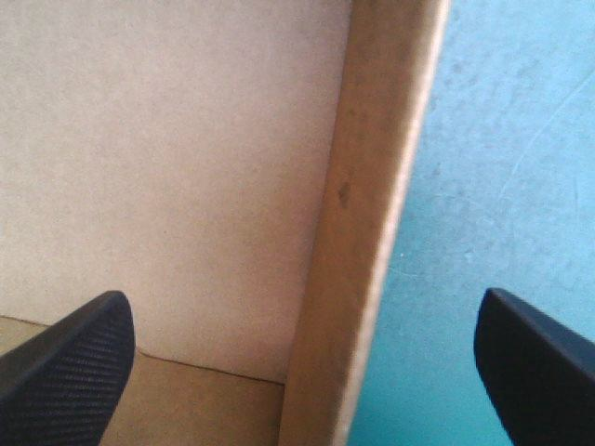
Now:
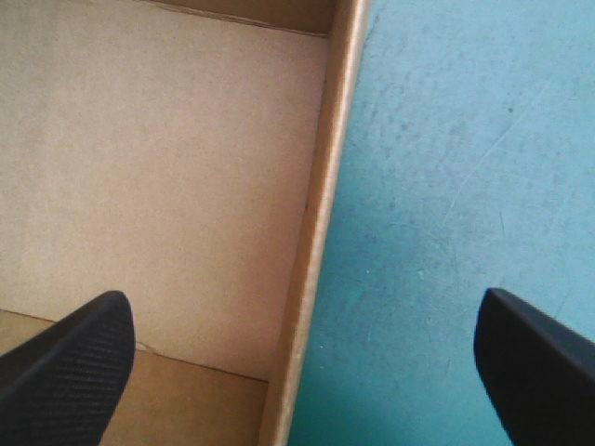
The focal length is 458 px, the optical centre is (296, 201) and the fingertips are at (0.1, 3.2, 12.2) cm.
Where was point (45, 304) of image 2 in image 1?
[4, 299]
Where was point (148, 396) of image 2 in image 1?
[138, 400]
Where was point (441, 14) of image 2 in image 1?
out of view
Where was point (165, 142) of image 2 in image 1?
[137, 95]
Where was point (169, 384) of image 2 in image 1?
[163, 387]
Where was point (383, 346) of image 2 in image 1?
[418, 340]
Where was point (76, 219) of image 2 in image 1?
[30, 197]
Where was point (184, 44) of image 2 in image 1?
out of view
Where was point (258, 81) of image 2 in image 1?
[259, 5]
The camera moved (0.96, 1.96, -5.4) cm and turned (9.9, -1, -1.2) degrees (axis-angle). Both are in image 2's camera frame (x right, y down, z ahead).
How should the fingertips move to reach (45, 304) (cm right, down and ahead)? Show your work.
Same point in image 1: (4, 299)
Lens distortion: small
With the camera's turn undone = (4, 299) rotated by (-9.9, 1, 1.2) degrees = (-3, 378)
Disparity in y = 378 − 304 = 74 px
Pixels from centre = 378 − 201 = 177 px
Depth = (focal length × move down − pixels from centre × move ahead) / disparity = (458 × 1.96 − 177 × (-5.4)) / 74 = (897.68 − (-955.8)) / 74 = 1853.48 / 74 = 25.0 cm
Right of the camera ≈ -13.6 cm
Down from the camera ≈ 5.5 cm
Offset = (right, down, depth) − fingertips = (-13.6, 5.5, 25.0) − (0.1, 3.2, 12.2) = (-13.7, 2.3, 12.8) cm
If I closed now, would that point be between the fingertips? no
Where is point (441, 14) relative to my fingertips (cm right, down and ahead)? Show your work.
Same point in image 1: out of view, so can't triangulate
Estimated depth ≈ 23.2 cm
Right of the camera ≈ 7.2 cm
Down from the camera ≈ -9.4 cm
Offset = (right, down, depth) − fingertips = (7.2, -9.4, 23.2) − (0.1, 3.2, 12.2) = (7.1, -12.6, 11.0) cm
If I closed now, would that point be between the fingertips? no
